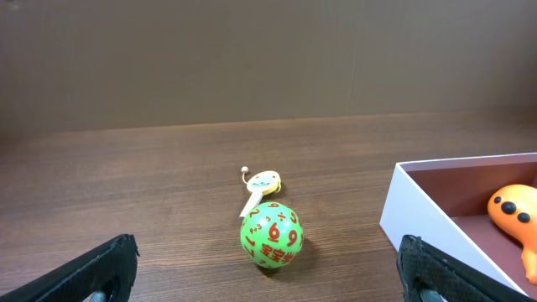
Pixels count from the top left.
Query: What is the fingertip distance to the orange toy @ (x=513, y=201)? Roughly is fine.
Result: The gap is 34 centimetres.
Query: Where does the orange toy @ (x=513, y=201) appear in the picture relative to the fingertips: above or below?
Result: In the picture, the orange toy @ (x=513, y=201) is above the fingertips.
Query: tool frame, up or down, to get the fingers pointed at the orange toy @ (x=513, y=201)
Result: It's down.
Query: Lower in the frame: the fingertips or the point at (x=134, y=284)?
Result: In the frame, the point at (x=134, y=284) appears lower than the fingertips.
